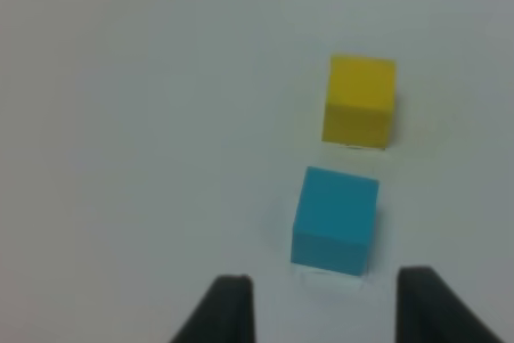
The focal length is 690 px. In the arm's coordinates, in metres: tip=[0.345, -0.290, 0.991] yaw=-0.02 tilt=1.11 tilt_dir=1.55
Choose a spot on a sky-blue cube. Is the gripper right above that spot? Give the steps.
Sky-blue cube: at (336, 219)
Spot straight below the gripper: below the image
Gap right in the image ≈ 0.027 m
Gap up in the image ≈ 0.148 m
Image right, in the arm's axes = (cos(yaw), sin(yaw)) = (cos(-0.02), sin(-0.02)) = (1.000, -0.020)
Image up, in the arm's axes = (-sin(yaw), cos(yaw)) = (0.020, 1.000)
Move = gap right × image right + gap up × image up = 0.027 × (1.000, -0.020) + 0.148 × (0.020, 1.000) = (0.030, 0.147) m
Target = tip + move = (0.345, -0.290) + (0.030, 0.147) = (0.375, -0.143) m
Length of the move = √(0.030² + 0.147²) = 0.150 m
Lined up (within 0.02 m)? 0.150 ≥ 0.02, so no
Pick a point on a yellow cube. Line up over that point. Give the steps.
Yellow cube: at (360, 100)
Spot straight below the gripper: below the image
Gap right in the image ≈ 0.045 m
Gap up in the image ≈ 0.227 m
Image right, in the arm's axes = (cos(yaw), sin(yaw)) = (cos(-0.02), sin(-0.02)) = (1.000, -0.020)
Image up, in the arm's axes = (-sin(yaw), cos(yaw)) = (0.020, 1.000)
Move = gap right × image right + gap up × image up = 0.045 × (1.000, -0.020) + 0.227 × (0.020, 1.000) = (0.050, 0.226) m
Target = tip + move = (0.345, -0.290) + (0.050, 0.226) = (0.395, -0.064) m
Length of the move = √(0.050² + 0.226²) = 0.231 m
Lined up already (within 0.02 m)? 0.231 ≥ 0.02, so no
